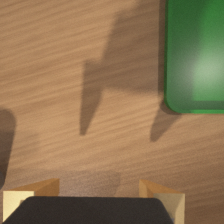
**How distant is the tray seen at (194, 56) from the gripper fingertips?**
0.183 m

